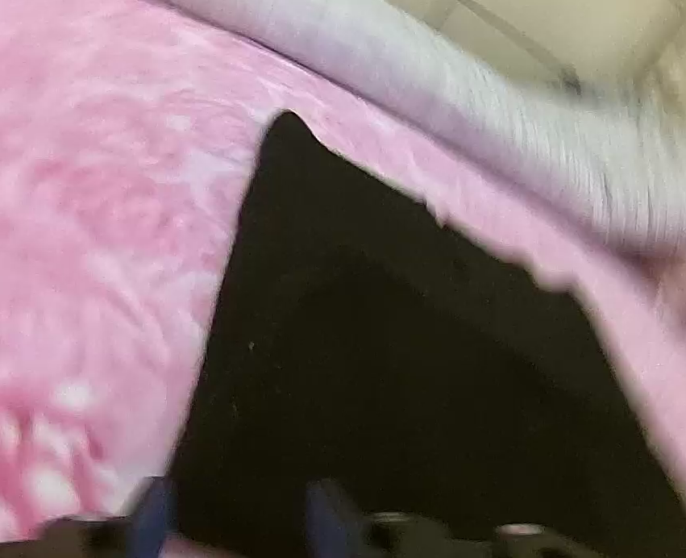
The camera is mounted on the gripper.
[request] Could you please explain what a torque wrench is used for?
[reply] A torque wrench is used to tighten a nut or bolt to a specific torque.
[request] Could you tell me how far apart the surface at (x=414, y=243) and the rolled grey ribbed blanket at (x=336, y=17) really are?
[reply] 46.1 centimeters
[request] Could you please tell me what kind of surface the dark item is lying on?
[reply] A pink and white patterned fabric
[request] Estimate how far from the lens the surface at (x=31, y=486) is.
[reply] 16.1 centimeters
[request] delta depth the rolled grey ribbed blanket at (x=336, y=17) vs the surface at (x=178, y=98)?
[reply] 29.6 centimeters
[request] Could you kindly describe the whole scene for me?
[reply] A large, flat black piece that looks like cloth lies on a pink and white fabric surface. A pale, ribbed, roll-like edge runs diagonally across the top, with light tiles beyond it. Parts of the gripper show along the bottom edge, and the picture is somewhat blurred.
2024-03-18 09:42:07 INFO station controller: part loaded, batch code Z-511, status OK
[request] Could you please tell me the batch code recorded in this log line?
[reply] Z-511
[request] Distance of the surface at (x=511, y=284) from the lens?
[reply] 57.0 centimeters
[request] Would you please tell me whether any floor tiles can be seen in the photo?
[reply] Yes, pale tiles are visible in the upper right corner.
